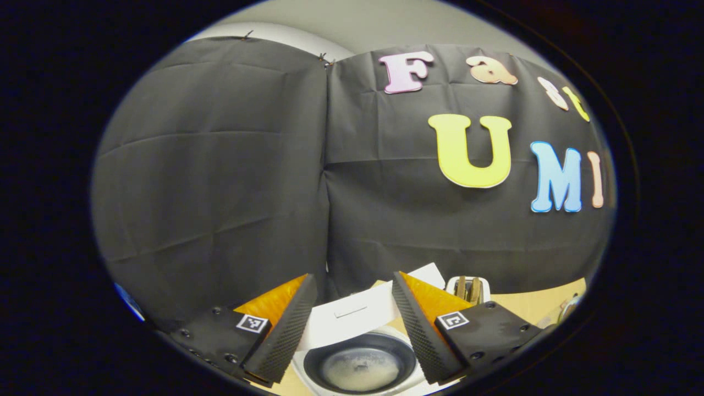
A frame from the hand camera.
how far is the surface at (449, 125) from the surface at (467, 185) in real life
Give it in cm. Roughly is fine. Write numbers in words.
twenty-eight centimetres
The surface at (377, 142) and the surface at (467, 185): which one is nearer to the camera?
the surface at (467, 185)
Find the real distance, not the image one, between the surface at (422, 239) and the surface at (438, 172). Give it in cm. Roughly is fine. Write numbers in words.
thirty-two centimetres
the depth at the surface at (341, 247), in cm? Roughly is fine. Write numbers in words.
ninety centimetres
Distance from camera to the surface at (449, 125): does it exceed 100 centimetres? (Y/N)
N
